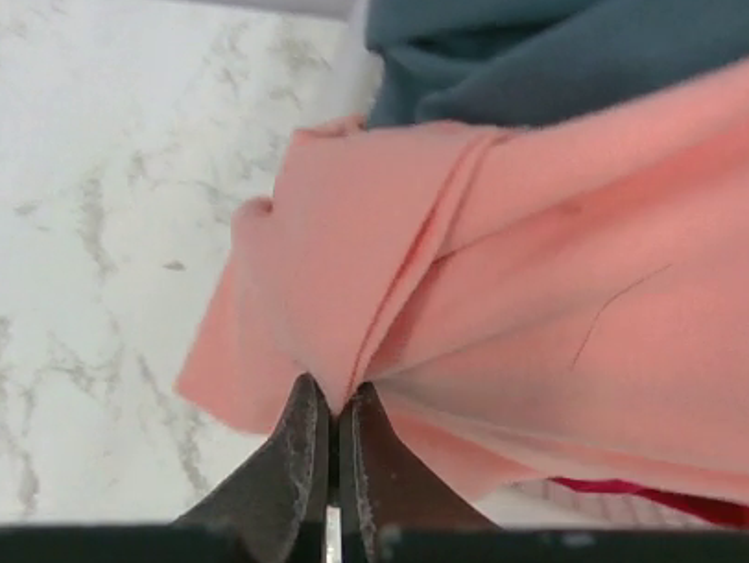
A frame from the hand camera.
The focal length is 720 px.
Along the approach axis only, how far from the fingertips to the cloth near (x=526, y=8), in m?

Around 0.154 m to go.

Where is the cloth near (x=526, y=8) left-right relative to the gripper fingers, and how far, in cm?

6.5 cm right.

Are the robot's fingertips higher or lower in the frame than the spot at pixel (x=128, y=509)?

The robot's fingertips are higher in the frame.

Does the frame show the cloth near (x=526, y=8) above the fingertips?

Yes.

